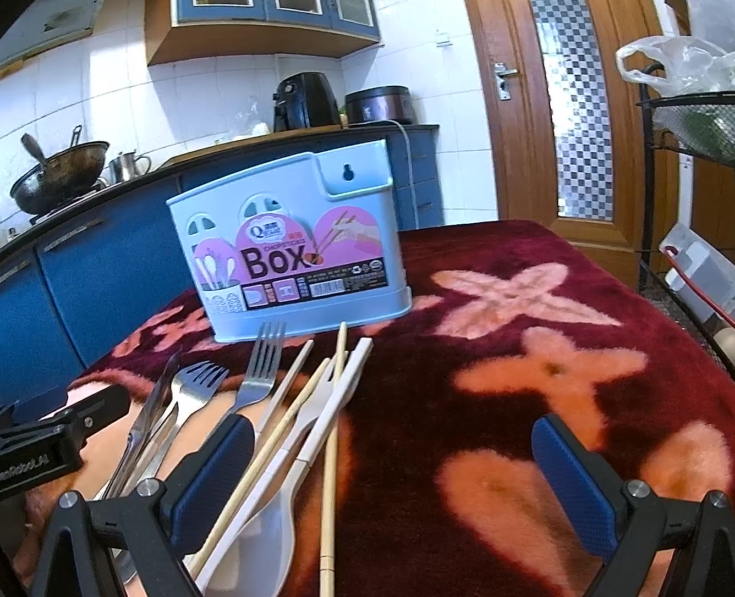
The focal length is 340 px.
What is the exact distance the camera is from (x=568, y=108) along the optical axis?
3.475 ft

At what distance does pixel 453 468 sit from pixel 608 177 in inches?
58.59

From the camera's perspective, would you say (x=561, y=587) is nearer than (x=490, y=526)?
Yes

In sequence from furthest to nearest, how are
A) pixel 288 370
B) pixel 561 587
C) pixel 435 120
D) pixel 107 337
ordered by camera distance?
pixel 435 120, pixel 107 337, pixel 288 370, pixel 561 587

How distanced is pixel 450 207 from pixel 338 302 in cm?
152.5

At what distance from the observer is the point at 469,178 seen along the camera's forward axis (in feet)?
4.978

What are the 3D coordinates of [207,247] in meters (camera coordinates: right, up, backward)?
(-0.134, 0.044, -0.257)

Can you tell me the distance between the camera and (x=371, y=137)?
1.170 meters

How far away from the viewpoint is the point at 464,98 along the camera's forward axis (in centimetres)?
133.4

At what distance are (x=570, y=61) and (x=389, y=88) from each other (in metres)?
0.811

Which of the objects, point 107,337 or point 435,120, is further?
point 435,120

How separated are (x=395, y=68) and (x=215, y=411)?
1.804 m

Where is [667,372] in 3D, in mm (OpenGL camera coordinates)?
(163, -38, -126)

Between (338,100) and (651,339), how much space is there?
1912mm

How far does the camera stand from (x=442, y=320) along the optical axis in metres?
0.252

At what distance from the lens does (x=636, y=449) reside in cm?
9.7

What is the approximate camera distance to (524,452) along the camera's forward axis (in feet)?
0.388

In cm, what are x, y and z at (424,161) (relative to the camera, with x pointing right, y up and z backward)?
(25.6, 64.0, -146.7)

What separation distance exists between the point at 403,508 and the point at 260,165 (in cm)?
23.2

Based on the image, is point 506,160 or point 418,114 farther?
point 418,114

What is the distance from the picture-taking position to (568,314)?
219mm

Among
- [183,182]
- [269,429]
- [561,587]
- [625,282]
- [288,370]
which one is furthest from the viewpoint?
[625,282]

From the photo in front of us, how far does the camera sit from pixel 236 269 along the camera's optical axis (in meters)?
0.262
